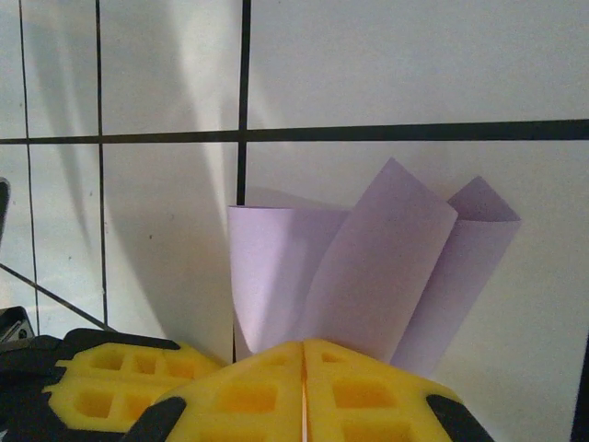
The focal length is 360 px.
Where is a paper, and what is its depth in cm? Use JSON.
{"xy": [381, 278], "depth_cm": 8.2}
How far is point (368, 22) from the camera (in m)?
0.094
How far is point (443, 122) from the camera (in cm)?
8.5
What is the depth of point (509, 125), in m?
0.077
